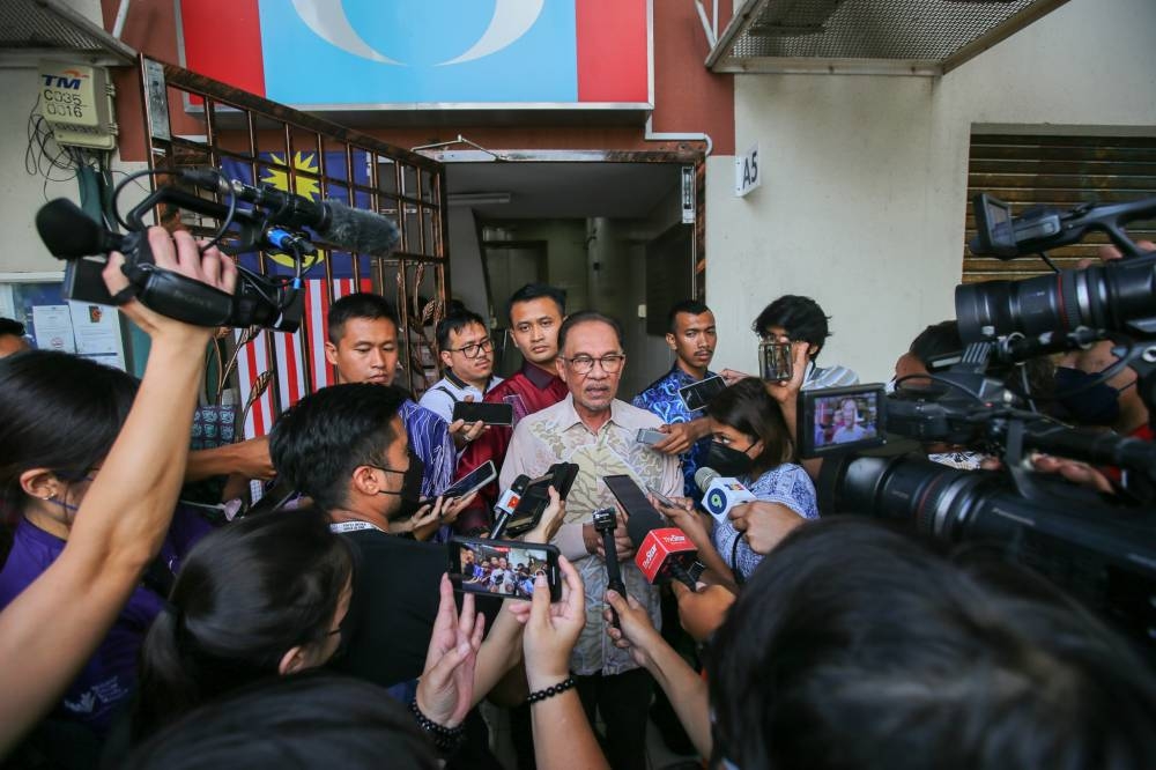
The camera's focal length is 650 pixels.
Is pixel (773, 445) at a shallower depth than the notice paper on wall at (97, 333)? Answer in JSON.
Answer: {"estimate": true}
How far is pixel (404, 579) from where the picture was taken in feet? Answer in JSON.
Answer: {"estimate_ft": 3.6}
How far is pixel (934, 300) located from the notice paper on wall at (97, 333) in feet? Answer in JSON.
Answer: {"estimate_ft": 12.3}
What's the camera depth reading for pixel (1090, 14) in feet? Answer in JSON.
Answer: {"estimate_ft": 9.9}
